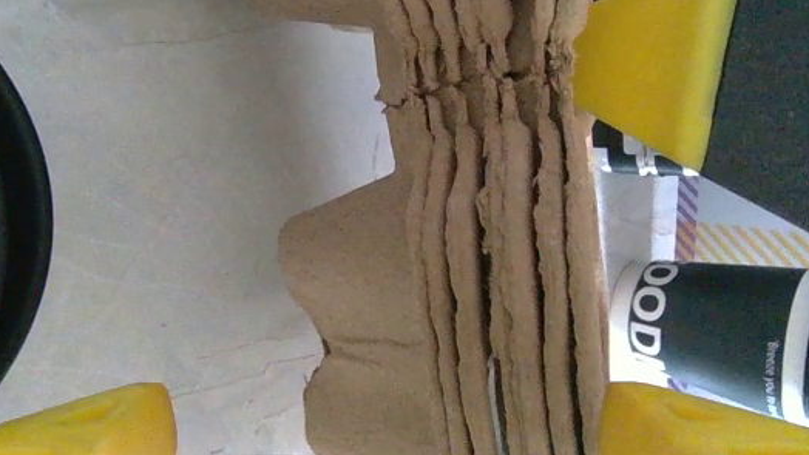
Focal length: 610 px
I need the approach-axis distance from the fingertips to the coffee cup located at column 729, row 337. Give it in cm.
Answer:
17.6
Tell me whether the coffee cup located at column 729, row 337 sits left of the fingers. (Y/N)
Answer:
N
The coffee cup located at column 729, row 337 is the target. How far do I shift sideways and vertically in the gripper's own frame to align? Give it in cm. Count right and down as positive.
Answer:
[18.0, 13.3]
